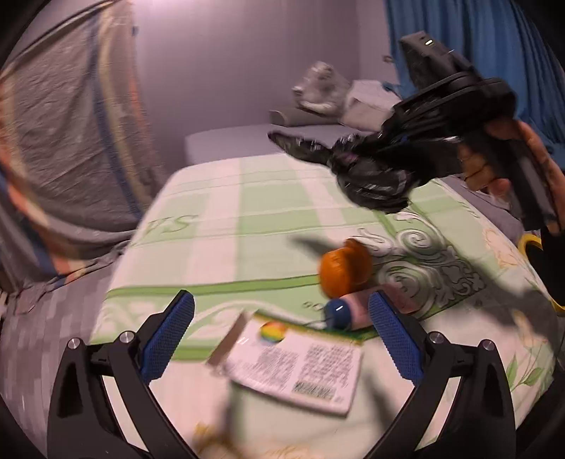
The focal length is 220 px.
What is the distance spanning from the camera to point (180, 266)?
255 millimetres

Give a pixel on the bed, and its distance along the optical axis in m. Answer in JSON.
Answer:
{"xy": [247, 212], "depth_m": 0.350}

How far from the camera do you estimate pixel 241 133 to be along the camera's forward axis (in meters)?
1.434

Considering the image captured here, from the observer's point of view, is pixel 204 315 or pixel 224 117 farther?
pixel 224 117

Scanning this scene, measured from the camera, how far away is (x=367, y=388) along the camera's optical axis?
5.18 inches

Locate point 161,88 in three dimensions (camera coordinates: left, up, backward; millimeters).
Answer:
(943, 1102, -1228)

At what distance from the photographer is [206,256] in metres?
0.271

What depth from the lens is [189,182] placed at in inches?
18.44

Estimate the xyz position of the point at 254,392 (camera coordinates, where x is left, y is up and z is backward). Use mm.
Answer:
(23, -129, -136)

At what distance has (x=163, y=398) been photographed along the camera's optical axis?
0.399 ft

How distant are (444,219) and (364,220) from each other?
0.167 m

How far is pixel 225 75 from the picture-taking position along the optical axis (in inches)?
55.93

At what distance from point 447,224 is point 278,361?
35.9cm

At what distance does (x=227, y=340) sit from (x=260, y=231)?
0.180 m

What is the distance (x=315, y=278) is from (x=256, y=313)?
0.293 feet

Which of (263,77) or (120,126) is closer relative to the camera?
(120,126)

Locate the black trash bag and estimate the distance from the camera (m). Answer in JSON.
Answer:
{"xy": [371, 184], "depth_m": 0.169}

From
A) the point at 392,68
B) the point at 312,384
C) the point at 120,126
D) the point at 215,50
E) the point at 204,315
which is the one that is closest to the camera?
the point at 312,384

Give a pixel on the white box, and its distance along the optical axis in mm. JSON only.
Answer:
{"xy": [300, 367], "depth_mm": 133}

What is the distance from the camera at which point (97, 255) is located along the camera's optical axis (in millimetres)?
1049
